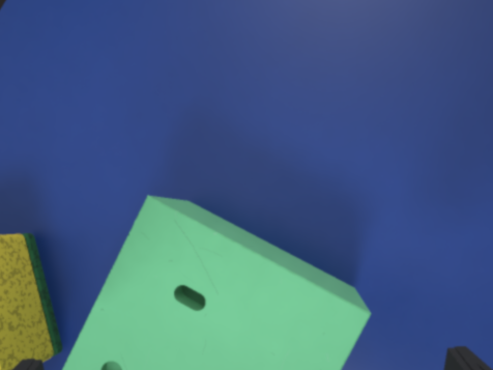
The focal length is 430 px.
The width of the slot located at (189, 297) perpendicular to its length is 6 mm.
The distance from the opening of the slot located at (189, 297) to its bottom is 9 mm.
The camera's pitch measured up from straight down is 9°.
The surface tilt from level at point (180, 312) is 0°.
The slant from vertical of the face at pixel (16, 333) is 0°.
